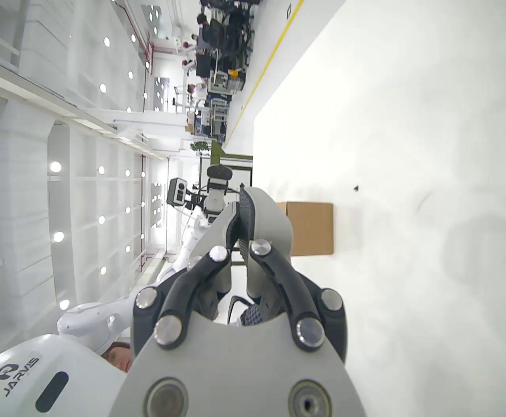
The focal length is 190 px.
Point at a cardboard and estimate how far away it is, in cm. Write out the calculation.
Location: (311, 220)
Endpoints: (305, 201), (306, 255)
Span in pixels = sqrt((306 - 305)^2 + (255 - 201)^2) = 54 px
Actual span ≈ 8.4 cm
Distance from the camera = focal length * actual span / span in pixels = 190 * 8.4 / 54 = 29.6 cm
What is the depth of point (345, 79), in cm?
27.2
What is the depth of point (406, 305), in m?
0.178
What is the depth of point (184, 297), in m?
0.065
